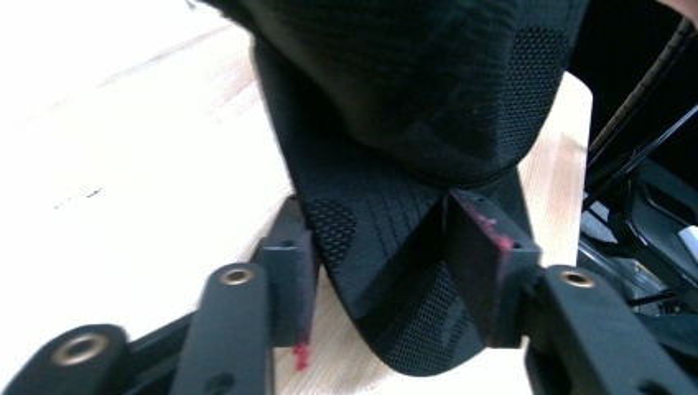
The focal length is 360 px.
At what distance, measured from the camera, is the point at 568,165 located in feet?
1.083

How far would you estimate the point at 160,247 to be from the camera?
0.521 feet

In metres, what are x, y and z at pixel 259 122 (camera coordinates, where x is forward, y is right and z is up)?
(0.220, -0.054, 0.046)

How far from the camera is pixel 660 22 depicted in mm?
672

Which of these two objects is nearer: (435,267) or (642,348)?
(642,348)

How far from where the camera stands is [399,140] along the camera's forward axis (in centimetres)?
10.4

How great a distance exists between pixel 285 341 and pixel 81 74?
0.658 ft

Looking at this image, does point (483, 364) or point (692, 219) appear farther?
point (692, 219)

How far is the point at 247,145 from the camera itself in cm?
20.7

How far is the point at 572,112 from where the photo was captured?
395 mm

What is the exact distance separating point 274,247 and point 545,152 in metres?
0.325

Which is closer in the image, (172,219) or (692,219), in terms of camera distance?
(172,219)

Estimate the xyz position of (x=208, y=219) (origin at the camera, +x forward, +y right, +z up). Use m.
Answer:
(0.174, -0.068, -0.011)

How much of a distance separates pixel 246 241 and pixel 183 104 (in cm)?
9.4

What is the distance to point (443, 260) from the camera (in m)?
0.110

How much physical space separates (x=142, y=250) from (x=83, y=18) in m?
0.142

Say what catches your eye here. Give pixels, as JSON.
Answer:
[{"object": "cloth", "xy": [412, 81]}]

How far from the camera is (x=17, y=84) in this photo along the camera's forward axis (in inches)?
6.95
